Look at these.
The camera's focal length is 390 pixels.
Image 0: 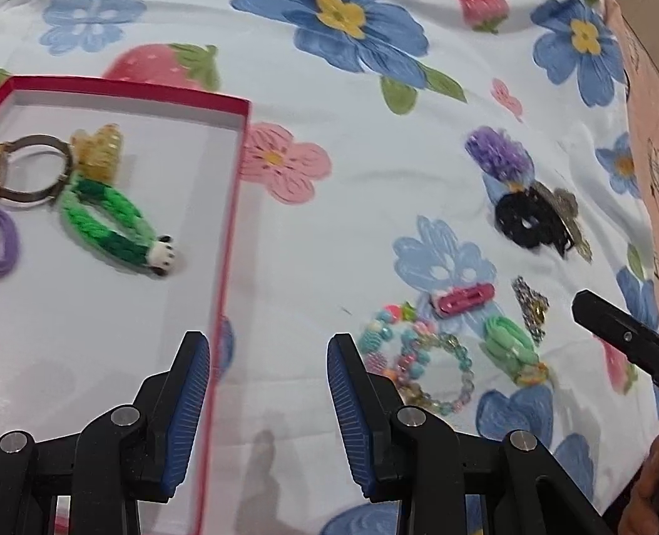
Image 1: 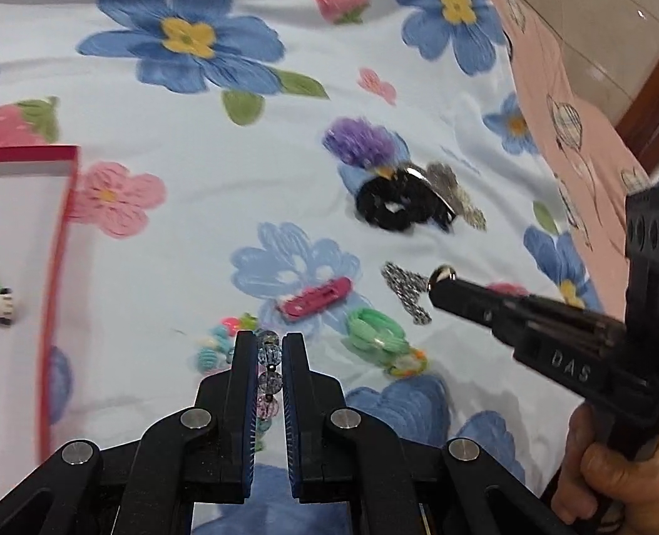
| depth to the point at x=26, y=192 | 23 cm. |
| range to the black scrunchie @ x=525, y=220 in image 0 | 36 cm. |
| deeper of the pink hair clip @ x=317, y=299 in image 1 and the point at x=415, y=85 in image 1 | The point at x=415, y=85 in image 1. |
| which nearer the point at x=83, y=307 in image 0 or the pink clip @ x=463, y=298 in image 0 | The point at x=83, y=307 in image 0. |
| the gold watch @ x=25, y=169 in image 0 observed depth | 20 cm. |
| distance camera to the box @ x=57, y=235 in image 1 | 20 cm. |
